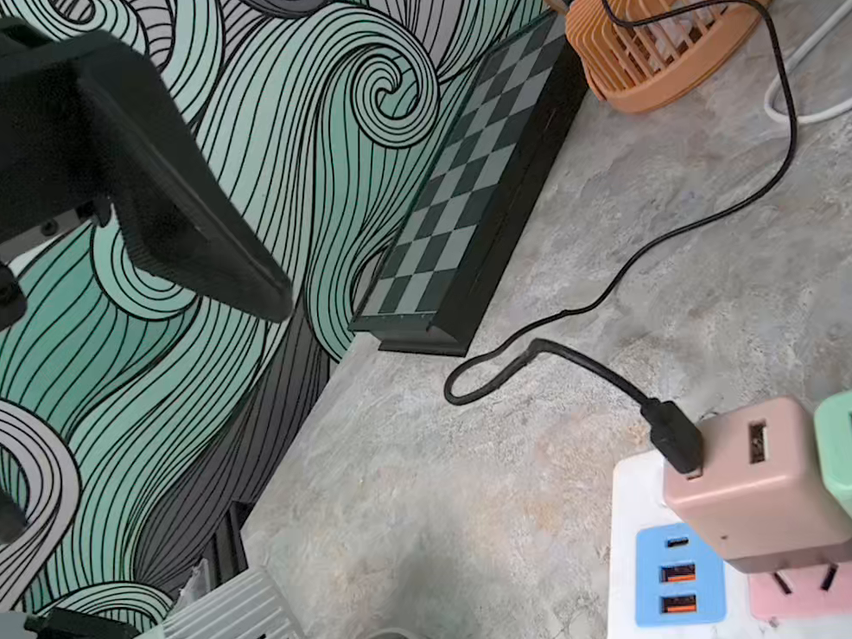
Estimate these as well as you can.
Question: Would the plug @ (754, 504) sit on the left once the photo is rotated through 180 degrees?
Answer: yes

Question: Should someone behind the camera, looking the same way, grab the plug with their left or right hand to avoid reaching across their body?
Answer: right

